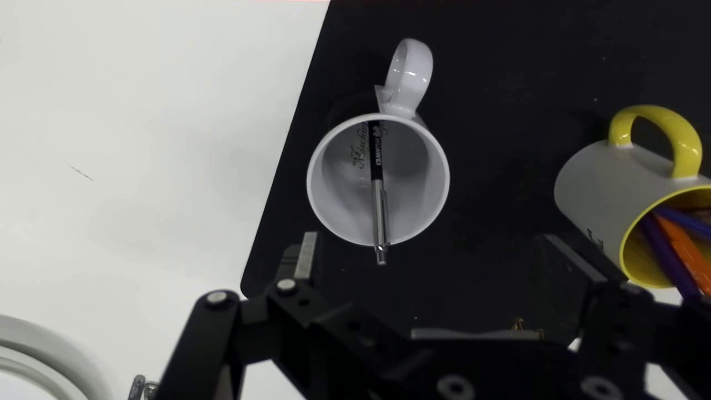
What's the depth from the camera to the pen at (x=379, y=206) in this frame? 10.6 in
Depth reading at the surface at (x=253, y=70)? 12.6 in
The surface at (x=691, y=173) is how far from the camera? 10.2 in
